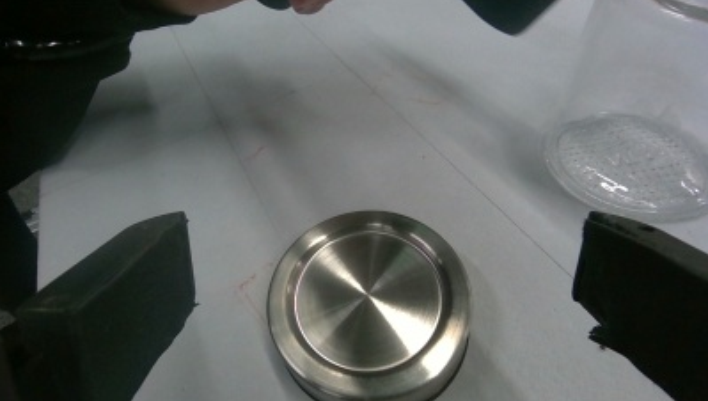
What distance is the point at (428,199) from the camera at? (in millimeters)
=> The camera is 182 millimeters from the point at (428,199).
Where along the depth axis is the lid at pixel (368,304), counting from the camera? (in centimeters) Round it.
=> 13 centimeters or so.
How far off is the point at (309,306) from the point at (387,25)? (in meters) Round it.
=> It comes to 0.23 meters.
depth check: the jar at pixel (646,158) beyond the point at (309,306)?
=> yes
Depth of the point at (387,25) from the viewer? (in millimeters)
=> 288 millimeters.
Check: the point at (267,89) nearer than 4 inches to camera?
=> no
